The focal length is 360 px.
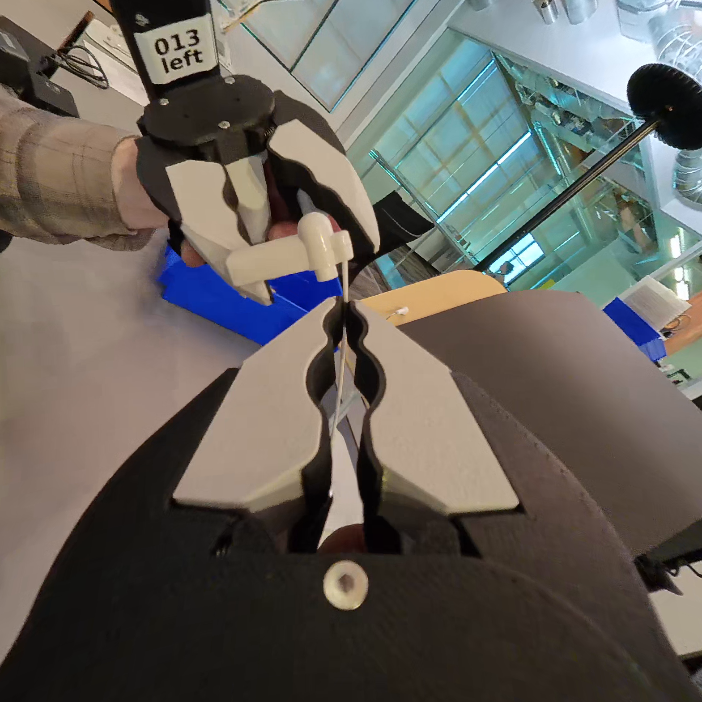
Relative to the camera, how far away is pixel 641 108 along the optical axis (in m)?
1.524

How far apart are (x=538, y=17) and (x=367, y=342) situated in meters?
4.915

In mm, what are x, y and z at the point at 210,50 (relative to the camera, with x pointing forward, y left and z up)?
(191, 78, 166)

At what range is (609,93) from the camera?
2727mm

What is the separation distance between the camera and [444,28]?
4.197 metres

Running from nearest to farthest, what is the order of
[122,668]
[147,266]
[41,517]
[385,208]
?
[122,668] < [41,517] < [147,266] < [385,208]

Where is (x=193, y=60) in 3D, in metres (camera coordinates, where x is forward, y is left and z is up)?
(0.191, 0.087, 0.161)

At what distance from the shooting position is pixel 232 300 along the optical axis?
19.54 inches

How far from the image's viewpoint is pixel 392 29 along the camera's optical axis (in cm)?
435.5

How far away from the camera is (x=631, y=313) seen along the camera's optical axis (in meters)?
1.378

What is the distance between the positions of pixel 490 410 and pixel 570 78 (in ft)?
13.544

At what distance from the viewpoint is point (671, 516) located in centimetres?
33.7

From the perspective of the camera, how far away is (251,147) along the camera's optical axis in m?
0.199

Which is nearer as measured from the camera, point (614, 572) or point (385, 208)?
point (614, 572)

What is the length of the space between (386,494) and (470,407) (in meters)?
0.029

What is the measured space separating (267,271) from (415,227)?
144.4 centimetres

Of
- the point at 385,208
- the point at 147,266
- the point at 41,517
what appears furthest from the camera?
the point at 385,208

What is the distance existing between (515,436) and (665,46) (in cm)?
368.0

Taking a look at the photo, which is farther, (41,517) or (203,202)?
(41,517)

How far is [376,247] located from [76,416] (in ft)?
1.038

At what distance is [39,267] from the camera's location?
0.379 meters

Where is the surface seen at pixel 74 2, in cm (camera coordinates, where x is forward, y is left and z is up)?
(107.4, 87.2, 109.8)

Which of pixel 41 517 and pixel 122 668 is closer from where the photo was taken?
pixel 122 668
